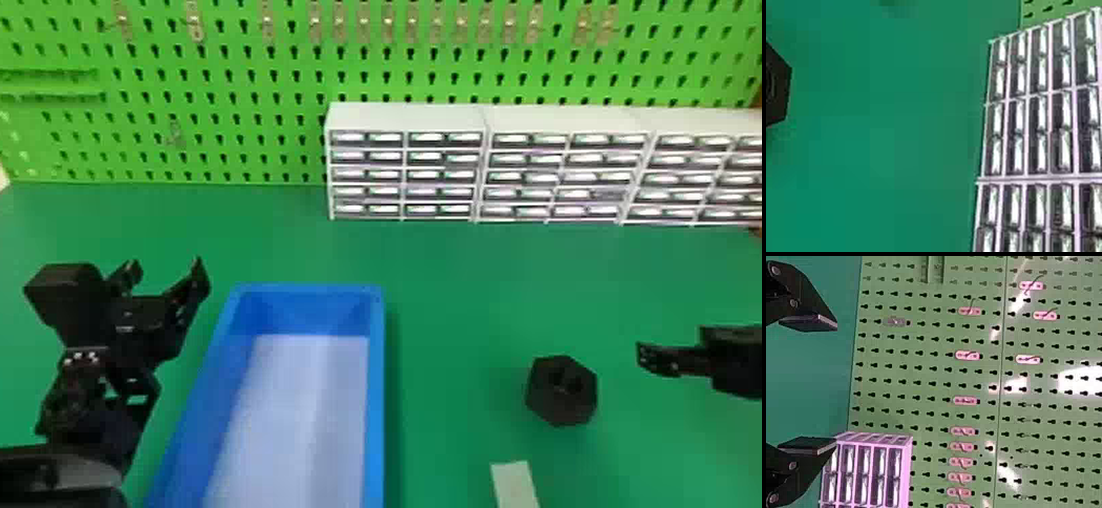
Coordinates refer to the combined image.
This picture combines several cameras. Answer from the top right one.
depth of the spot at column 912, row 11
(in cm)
That's 55.0 cm.

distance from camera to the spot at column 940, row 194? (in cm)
It's about 55.4 cm away.

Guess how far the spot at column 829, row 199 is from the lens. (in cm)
The depth is 37.0 cm.

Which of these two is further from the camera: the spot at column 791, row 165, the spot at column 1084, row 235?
The spot at column 1084, row 235 is further.

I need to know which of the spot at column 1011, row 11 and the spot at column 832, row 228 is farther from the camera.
The spot at column 1011, row 11 is further.

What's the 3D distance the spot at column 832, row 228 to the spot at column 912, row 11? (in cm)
Somewhere around 36.7 cm.

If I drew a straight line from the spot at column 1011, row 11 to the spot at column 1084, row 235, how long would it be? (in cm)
They're about 61.4 cm apart.

